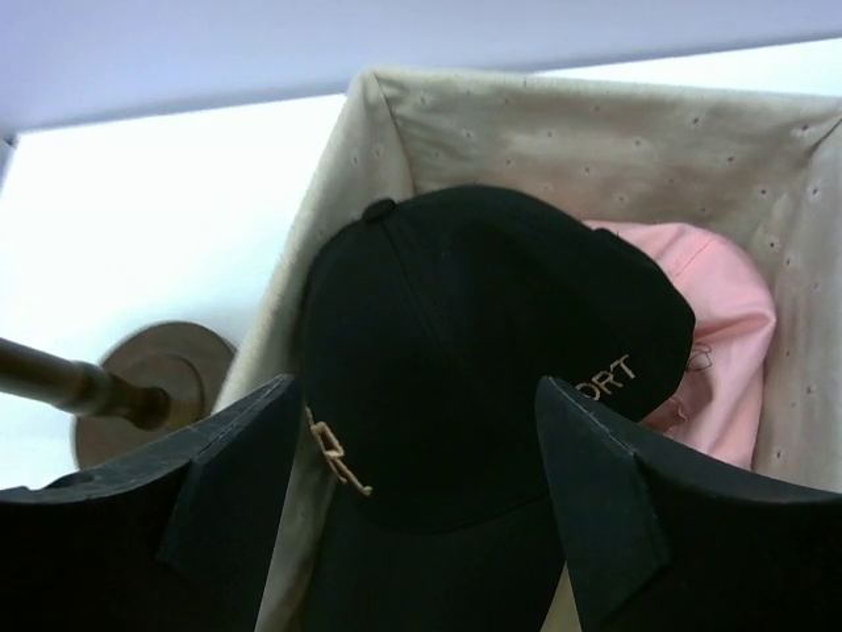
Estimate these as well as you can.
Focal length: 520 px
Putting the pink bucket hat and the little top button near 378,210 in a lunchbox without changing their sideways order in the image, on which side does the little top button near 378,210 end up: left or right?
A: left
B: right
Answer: A
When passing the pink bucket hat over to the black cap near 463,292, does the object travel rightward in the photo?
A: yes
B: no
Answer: B
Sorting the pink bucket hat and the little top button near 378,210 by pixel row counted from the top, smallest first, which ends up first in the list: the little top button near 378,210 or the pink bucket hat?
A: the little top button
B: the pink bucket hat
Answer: A
